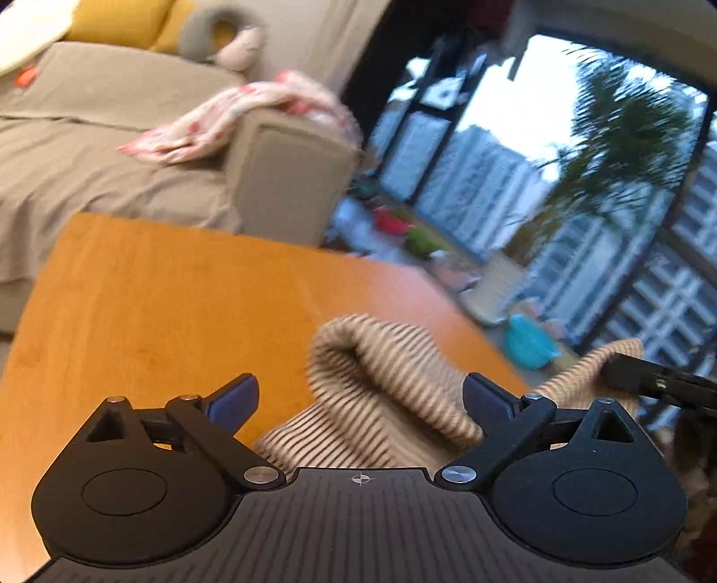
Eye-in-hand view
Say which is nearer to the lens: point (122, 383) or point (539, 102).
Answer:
point (122, 383)
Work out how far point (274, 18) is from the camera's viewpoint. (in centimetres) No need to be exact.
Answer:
96
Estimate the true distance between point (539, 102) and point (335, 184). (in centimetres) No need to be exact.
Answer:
200
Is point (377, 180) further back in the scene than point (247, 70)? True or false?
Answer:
true
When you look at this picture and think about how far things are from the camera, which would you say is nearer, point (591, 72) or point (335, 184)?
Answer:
point (335, 184)
